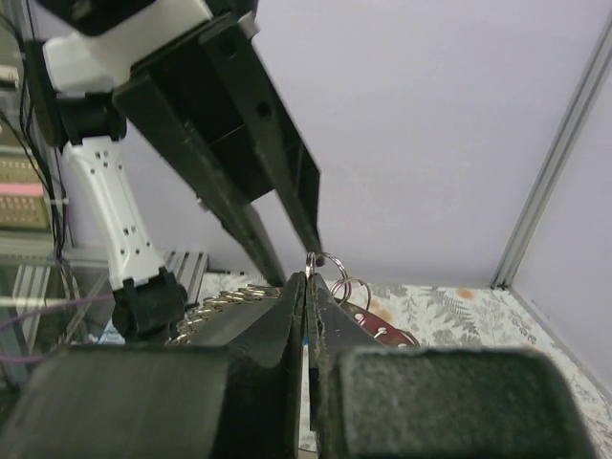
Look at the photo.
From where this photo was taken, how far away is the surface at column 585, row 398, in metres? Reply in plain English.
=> 0.618 meters.
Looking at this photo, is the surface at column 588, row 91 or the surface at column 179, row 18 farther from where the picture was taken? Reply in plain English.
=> The surface at column 588, row 91, by depth.
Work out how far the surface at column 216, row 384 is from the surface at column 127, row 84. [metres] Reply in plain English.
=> Estimated: 0.182 meters.
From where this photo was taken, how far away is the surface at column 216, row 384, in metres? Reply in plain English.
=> Looks like 0.032 meters.
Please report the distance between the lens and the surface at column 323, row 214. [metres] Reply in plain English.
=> 0.826 meters.
